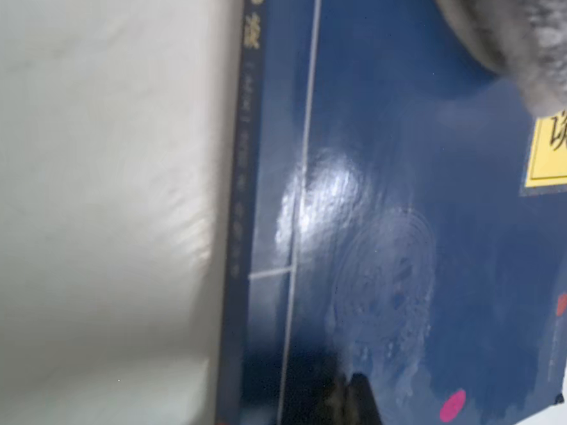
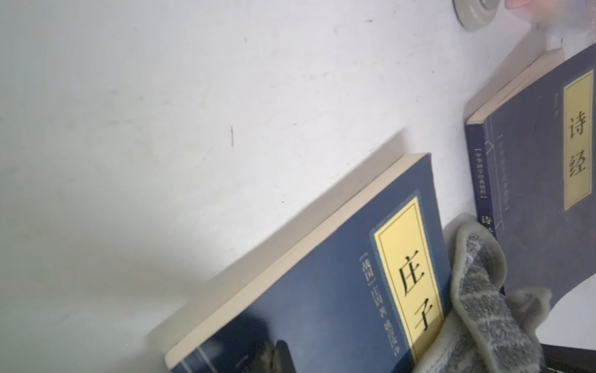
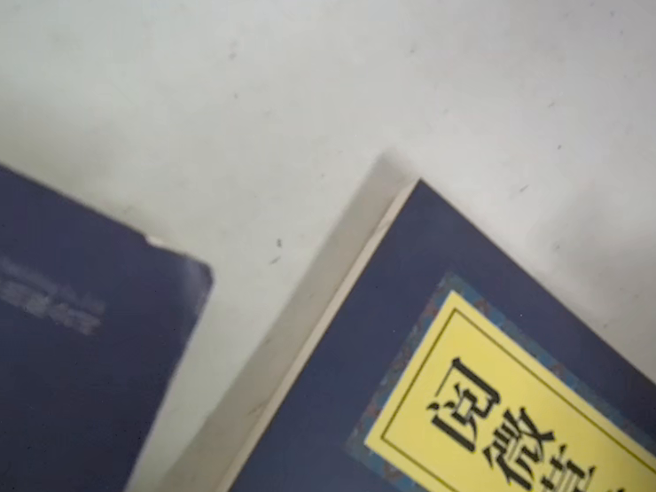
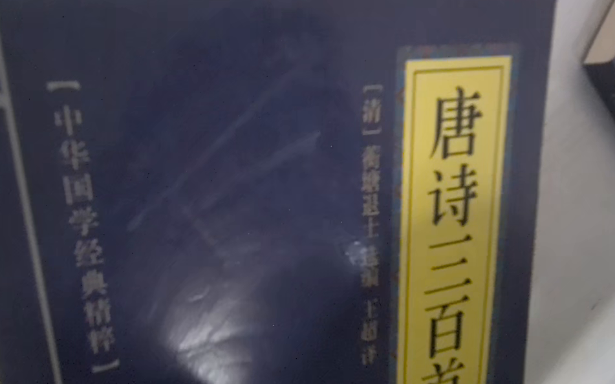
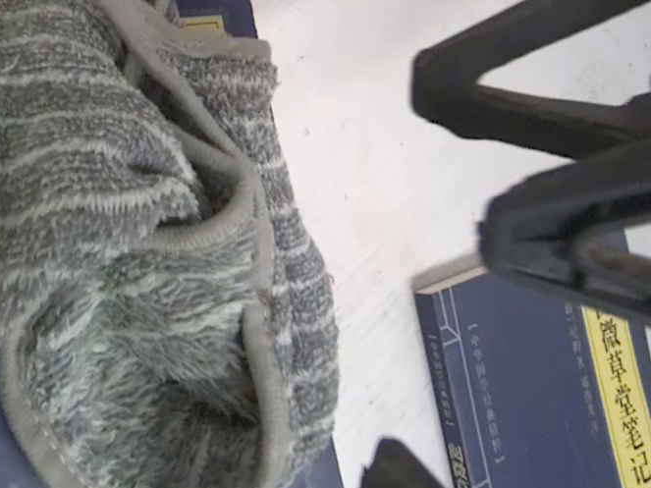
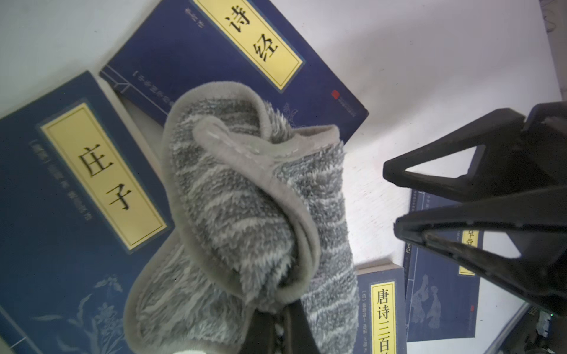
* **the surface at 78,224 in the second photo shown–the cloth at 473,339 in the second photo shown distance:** 187 mm
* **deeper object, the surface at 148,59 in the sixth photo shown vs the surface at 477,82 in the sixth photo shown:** The surface at 477,82 in the sixth photo shown
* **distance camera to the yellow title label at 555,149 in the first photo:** 121 mm
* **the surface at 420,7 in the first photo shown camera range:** 80 mm
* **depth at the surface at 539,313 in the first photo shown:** 143 mm
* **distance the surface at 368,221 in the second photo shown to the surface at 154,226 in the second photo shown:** 78 mm
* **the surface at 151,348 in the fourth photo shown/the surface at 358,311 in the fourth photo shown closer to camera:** The surface at 151,348 in the fourth photo shown
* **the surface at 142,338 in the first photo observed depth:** 79 mm
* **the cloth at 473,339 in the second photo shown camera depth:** 154 mm
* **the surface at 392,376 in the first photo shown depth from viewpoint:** 109 mm
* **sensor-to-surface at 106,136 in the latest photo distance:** 129 mm
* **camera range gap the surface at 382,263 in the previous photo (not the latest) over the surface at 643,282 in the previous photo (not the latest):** 133 mm
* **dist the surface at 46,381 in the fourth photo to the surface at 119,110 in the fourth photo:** 48 mm
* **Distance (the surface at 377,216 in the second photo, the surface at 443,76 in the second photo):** 79 mm
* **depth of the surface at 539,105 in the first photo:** 85 mm
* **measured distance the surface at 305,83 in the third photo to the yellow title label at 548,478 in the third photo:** 80 mm
